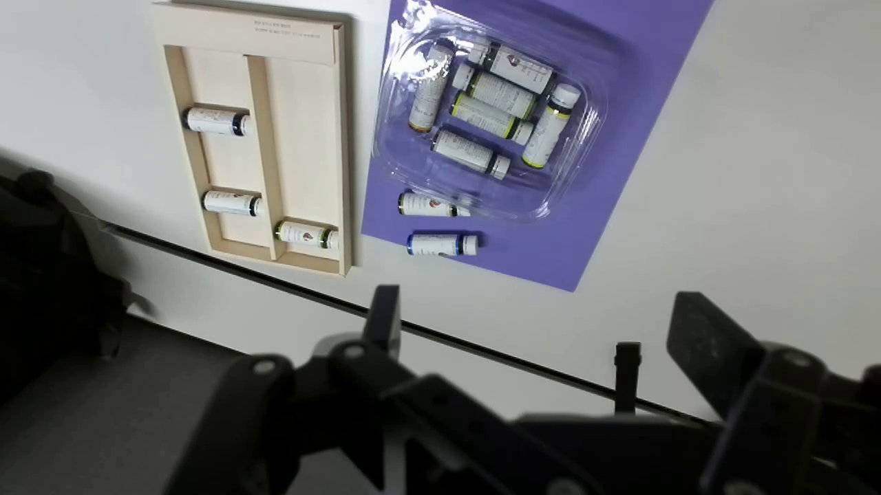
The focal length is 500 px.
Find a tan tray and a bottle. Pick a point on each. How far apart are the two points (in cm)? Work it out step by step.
Tan tray: at (255, 62), depth: about 49.5 cm
Bottle: at (561, 102), depth: about 44.8 cm
Difference in the image plane: about 29.3 cm
Depth difference = 49.5 - 44.8 = 4.7 cm
Straight-line distance = sqrt(difference in the image plane^2 + depth difference^2) = sqrt(29.3^2 + 4.7^2) = 29.7 cm
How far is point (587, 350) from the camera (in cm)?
63.5
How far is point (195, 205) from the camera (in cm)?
62.5
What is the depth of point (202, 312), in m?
0.737
